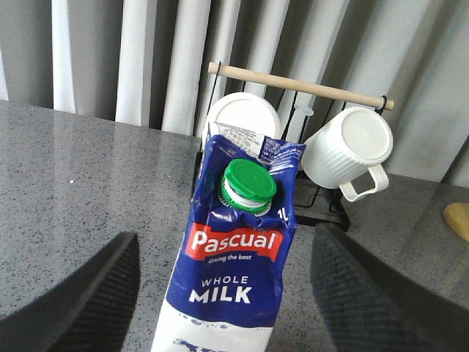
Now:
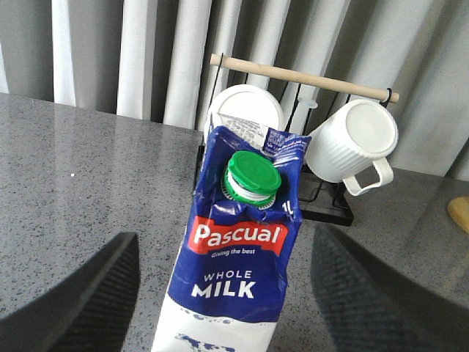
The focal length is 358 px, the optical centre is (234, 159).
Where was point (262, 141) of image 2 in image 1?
[258, 149]
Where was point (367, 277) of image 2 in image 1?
on the gripper
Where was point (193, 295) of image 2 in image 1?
[191, 300]
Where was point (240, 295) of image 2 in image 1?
[237, 300]
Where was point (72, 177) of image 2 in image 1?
[71, 183]
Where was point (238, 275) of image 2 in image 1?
[235, 280]
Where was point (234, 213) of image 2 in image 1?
[230, 219]
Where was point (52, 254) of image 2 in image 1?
[51, 260]
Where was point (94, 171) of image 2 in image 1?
[93, 177]
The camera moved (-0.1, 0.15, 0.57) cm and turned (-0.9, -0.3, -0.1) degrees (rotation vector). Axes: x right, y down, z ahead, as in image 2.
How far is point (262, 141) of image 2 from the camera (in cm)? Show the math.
In image 1: (258, 149)
Lens distortion: small
With the camera's turn undone = (258, 149) rotated by (0.9, 0.3, 0.1) degrees = (260, 143)
Disparity in x = 260 − 262 = -2 px, too small to triangulate
Depth ≈ 22.3 cm
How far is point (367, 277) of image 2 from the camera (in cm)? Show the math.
In image 1: it moves with the camera, so can't triangulate
Depth ≈ 8.2 cm
